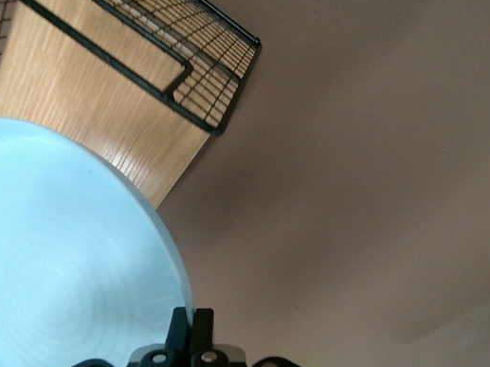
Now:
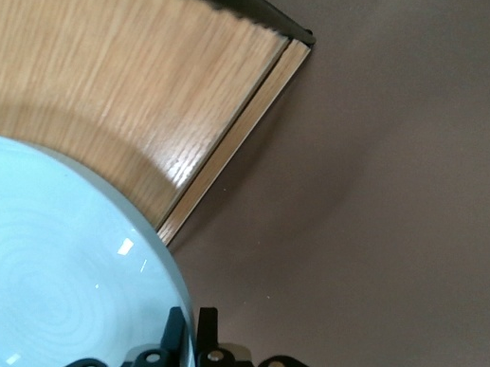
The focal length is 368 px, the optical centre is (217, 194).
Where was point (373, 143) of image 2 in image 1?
[302, 113]
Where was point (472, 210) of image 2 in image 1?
[364, 154]
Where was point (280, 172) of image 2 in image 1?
[240, 133]
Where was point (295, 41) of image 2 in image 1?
[247, 48]
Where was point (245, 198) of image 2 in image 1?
[217, 152]
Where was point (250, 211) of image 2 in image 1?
[221, 161]
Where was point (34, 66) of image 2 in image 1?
[101, 97]
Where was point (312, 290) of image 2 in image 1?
[265, 212]
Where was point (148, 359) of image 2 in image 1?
on the gripper
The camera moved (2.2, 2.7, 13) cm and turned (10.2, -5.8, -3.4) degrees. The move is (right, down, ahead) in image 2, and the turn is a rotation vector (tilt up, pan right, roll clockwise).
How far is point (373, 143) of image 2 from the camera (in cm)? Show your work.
Same point in image 1: (302, 113)
Lens distortion: small
With the camera's turn undone = (302, 113) rotated by (-10.2, 5.8, 3.4) degrees = (343, 185)
Shift in y = 185 - 143 = 42 px
Pixels from centre = 185 - 194 = -9 px
Depth = (focal length · move down - pixels from centre · move ahead) / shift = (368 · 2.7 - (-9) · 13) / 42 = (993.6 - (-117)) / 42 = 1110.6 / 42 = 26.4 cm
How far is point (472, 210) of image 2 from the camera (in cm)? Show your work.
Same point in image 1: (364, 154)
Lens distortion: small
With the camera's turn undone = (364, 154) rotated by (-10.2, 5.8, 3.4) degrees = (409, 230)
Shift in x = 409 - 472 = -63 px
Pixels from centre = 409 - 217 = 192 px
Depth = (focal length · move right - pixels from centre · move ahead) / shift = (368 · 2.2 - 192 · 13) / (-63) = (809.6 - 2496) / (-63) = -1686.4 / (-63) = 26.8 cm
